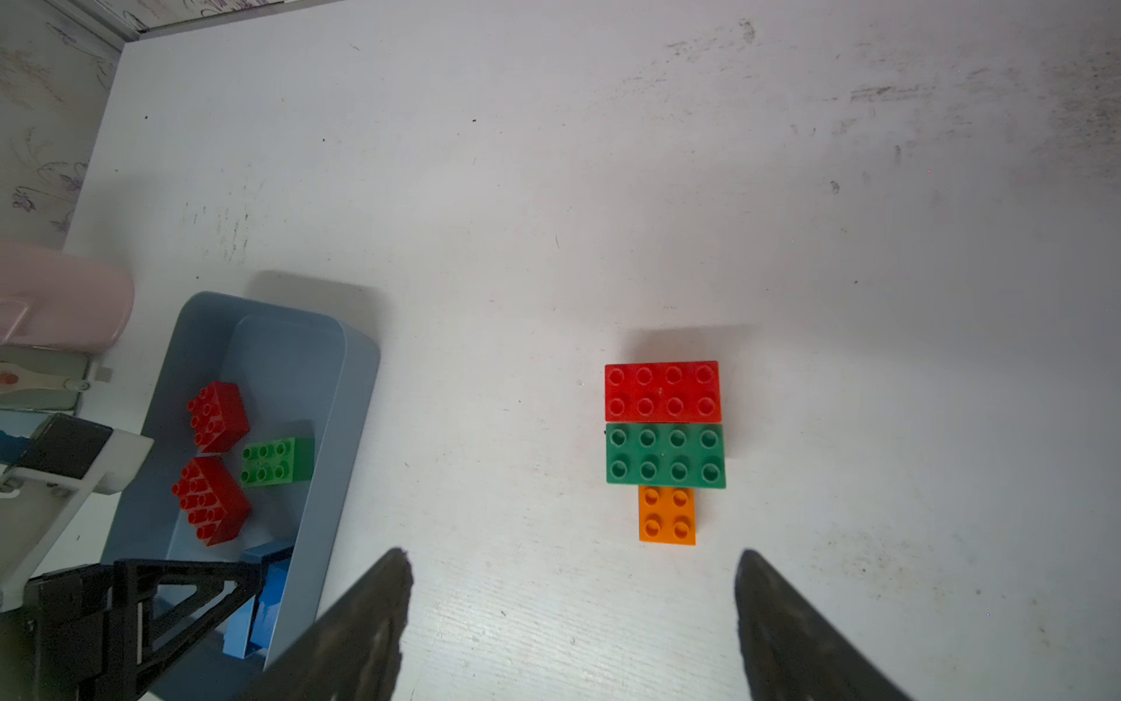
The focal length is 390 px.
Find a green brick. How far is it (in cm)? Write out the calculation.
Position in the image: (655, 454)
Edge pixels: (606, 455), (723, 456)
Span in pixels = √((723 - 606)² + (456 - 455)²) = 117 px
True span ≈ 6.2 cm
Distance = focal length × true span / span in pixels = 390 × 6.2 / 117 = 20.7 cm
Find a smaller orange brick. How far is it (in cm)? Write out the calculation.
Position in the image: (667, 514)
Edge pixels: (640, 516), (695, 516)
Span in pixels = 695 - 640 = 55 px
True span ≈ 3.1 cm
Distance = focal length × true span / span in pixels = 390 × 3.1 / 55 = 22.0 cm
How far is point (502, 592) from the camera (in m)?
0.263
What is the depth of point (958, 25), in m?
0.255
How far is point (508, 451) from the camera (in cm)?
28.0
